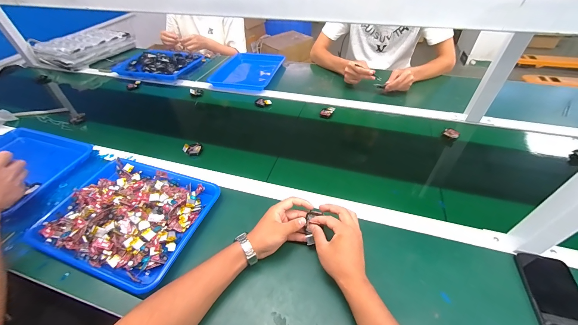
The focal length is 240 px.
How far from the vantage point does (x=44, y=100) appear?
112.5 centimetres

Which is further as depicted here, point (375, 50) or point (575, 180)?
point (375, 50)

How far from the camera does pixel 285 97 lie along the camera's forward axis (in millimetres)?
867

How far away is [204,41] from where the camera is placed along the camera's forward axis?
110.7 cm

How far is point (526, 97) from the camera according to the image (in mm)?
1537

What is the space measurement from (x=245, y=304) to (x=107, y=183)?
42.0 centimetres

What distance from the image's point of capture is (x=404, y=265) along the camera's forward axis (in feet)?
1.47

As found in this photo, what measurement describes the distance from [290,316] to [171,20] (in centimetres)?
136.5

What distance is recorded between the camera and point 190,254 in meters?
0.48

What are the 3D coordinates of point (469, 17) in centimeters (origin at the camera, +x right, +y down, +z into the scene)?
(20.5, -16.4, 27.7)

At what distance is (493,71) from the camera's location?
2.080 ft

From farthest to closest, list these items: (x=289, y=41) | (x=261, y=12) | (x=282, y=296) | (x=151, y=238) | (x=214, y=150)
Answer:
(x=289, y=41) > (x=214, y=150) > (x=151, y=238) > (x=282, y=296) > (x=261, y=12)

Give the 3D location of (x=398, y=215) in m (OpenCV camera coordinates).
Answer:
(0.236, 0.114, 0.523)

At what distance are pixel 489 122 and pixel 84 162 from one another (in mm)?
1147

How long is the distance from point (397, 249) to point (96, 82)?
1.42 metres

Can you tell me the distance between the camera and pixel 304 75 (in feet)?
3.34

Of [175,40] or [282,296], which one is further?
[175,40]

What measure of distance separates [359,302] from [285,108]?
642mm

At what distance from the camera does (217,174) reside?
62.1 centimetres

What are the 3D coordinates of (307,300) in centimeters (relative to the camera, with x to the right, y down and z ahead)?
(3.1, 23.3, 40.9)

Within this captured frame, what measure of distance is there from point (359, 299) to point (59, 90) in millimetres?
1522

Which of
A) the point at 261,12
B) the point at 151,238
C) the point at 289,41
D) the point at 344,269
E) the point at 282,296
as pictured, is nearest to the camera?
the point at 261,12

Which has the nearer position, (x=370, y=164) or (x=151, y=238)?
(x=151, y=238)
